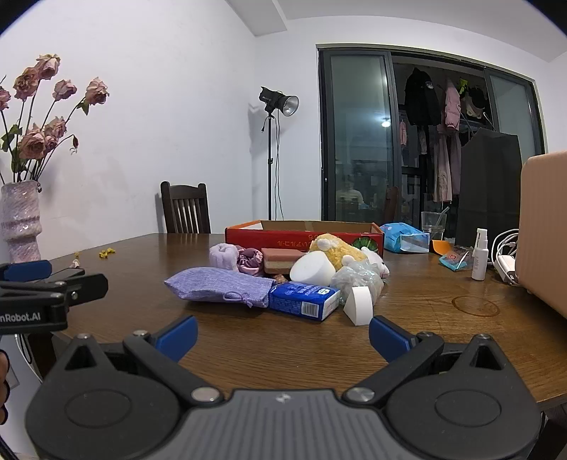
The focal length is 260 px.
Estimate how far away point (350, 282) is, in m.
0.305
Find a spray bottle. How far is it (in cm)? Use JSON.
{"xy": [479, 260], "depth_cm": 38.2}
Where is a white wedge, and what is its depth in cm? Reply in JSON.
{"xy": [358, 304], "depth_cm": 27.0}
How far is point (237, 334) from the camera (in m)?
0.257
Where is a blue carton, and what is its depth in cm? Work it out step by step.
Location: (305, 301)
Edges: (268, 293), (337, 307)
Size in the image = √((337 − 268)² + (307 − 293)²) = 70 px
Actual size ≈ 8.3 cm
Depth = focal length × actual size ÷ size in the image = 260 × 8.3 ÷ 70 = 30.8 cm
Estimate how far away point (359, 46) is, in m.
1.703
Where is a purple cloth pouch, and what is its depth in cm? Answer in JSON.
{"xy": [218, 288], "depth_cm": 30.4}
